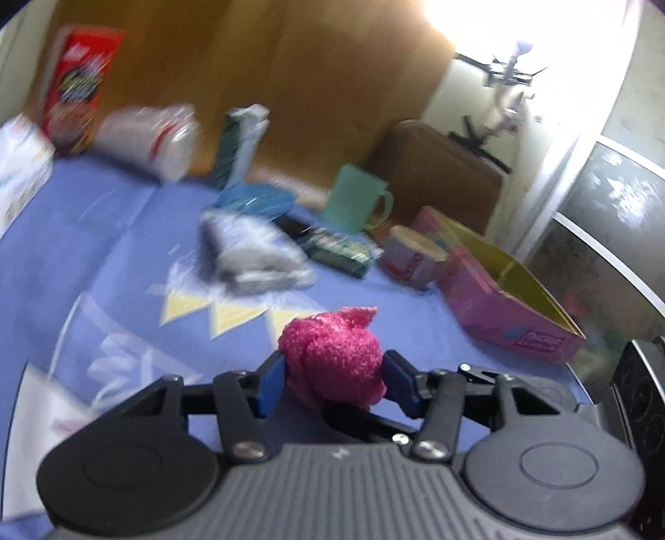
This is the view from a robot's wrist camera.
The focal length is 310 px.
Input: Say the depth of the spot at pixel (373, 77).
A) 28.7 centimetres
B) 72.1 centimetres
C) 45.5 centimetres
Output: C
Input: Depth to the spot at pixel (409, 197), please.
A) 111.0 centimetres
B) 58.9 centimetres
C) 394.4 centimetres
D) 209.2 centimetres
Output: B
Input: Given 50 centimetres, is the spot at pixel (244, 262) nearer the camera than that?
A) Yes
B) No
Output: A
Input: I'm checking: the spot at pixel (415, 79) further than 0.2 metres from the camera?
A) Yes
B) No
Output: A
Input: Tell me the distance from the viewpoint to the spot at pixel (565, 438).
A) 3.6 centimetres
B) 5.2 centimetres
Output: B
